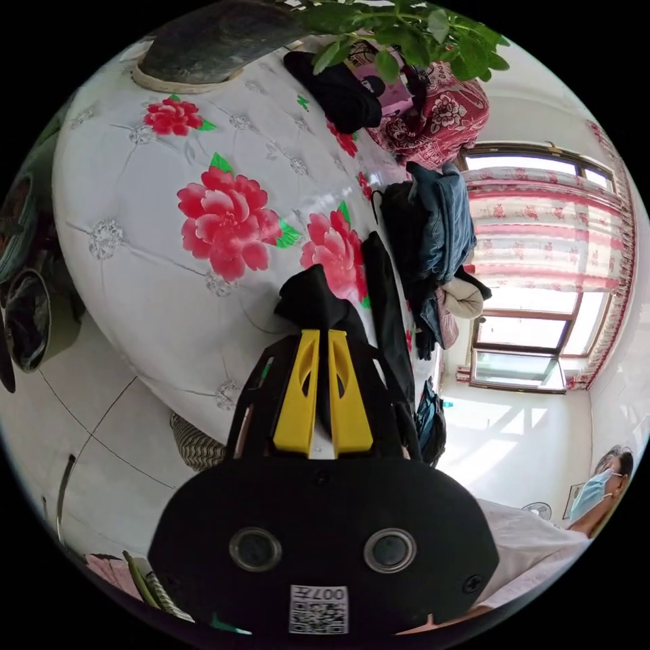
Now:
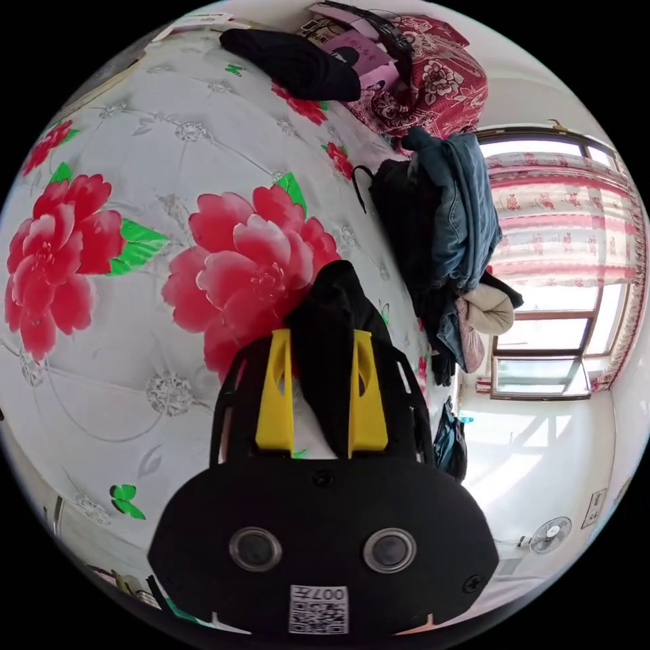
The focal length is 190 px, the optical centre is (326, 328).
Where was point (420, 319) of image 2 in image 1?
[408, 301]
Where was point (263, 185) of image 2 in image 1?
[333, 209]
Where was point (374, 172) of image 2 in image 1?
[383, 192]
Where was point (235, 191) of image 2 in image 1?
[323, 213]
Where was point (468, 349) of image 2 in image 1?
[445, 328]
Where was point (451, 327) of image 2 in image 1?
[431, 309]
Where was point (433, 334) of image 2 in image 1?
[417, 314]
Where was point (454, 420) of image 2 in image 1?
[434, 396]
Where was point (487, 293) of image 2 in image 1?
[461, 285]
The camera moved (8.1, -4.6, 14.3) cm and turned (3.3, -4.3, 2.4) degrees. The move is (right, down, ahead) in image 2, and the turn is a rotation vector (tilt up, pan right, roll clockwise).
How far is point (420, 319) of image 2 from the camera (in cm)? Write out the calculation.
Match in image 1: (408, 301)
Lens distortion: too large to triangulate
Depth by eye ≈ 46.9 cm
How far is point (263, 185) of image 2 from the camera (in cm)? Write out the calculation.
Match in image 1: (333, 209)
Lens distortion: too large to triangulate
Depth by eye ≈ 13.7 cm
